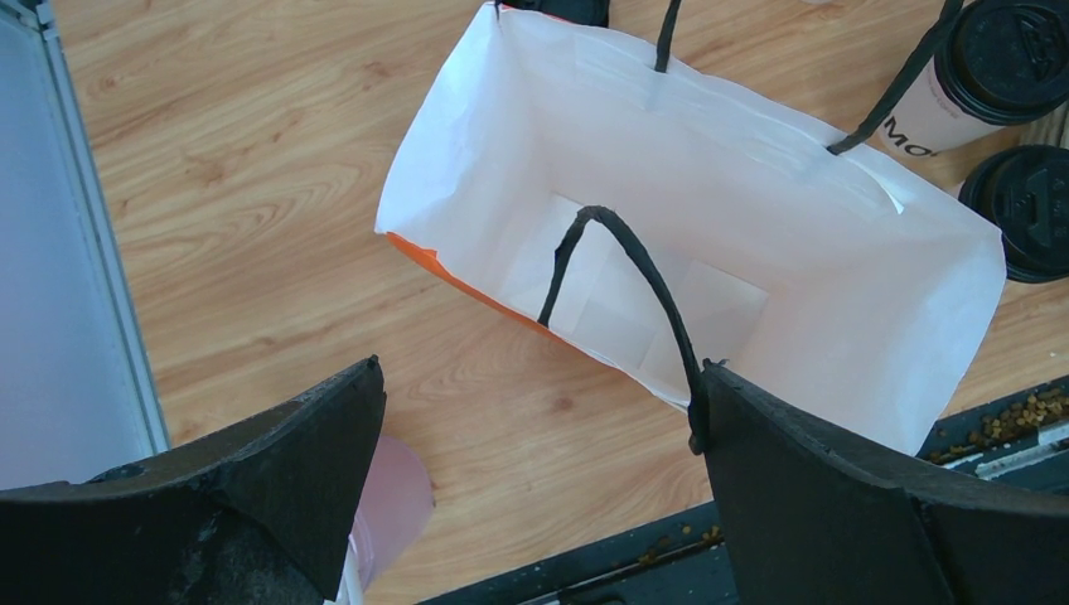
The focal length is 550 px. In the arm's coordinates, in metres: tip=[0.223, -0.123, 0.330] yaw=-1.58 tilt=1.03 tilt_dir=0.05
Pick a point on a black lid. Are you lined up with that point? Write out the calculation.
Black lid: at (1007, 49)
Spot straight below the gripper: (573, 379)
Gap right in the image ~ 0.283 m
Gap up in the image ~ 0.215 m
Image right, in the arm's axes = (cos(yaw), sin(yaw)) = (cos(-1.58), sin(-1.58)) = (-0.009, -1.000)
Image up, in the arm's axes = (-sin(yaw), cos(yaw)) = (1.000, -0.009)
Move = gap right * image right + gap up * image up = 0.283 * (-0.009, -1.000) + 0.215 * (1.000, -0.009) = (0.212, -0.285) m
Target = tip + move = (0.223, -0.123) + (0.212, -0.285) = (0.435, -0.408) m
Distance to move = sqrt(0.212**2 + (-0.285)**2) = 0.355 m
Lined up (within 0.02 m)? 0.355 >= 0.02, so no
